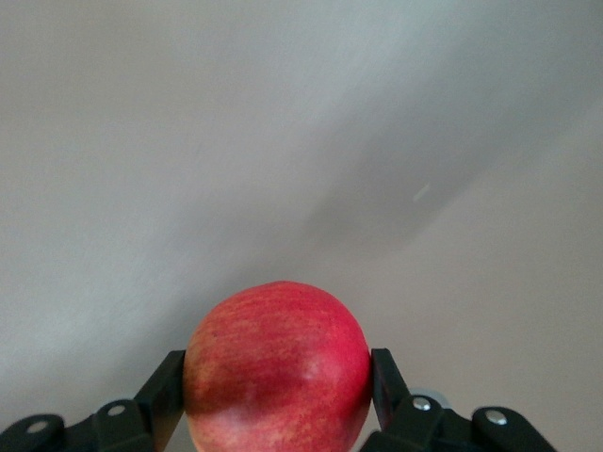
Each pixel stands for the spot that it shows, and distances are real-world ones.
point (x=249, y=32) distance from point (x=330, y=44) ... 0.057 metres
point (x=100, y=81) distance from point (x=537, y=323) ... 0.384 metres
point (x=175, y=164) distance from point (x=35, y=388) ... 0.226 metres
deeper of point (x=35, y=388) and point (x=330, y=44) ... Point (x=35, y=388)
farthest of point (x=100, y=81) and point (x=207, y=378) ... Point (x=100, y=81)
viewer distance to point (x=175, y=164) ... 0.269 metres
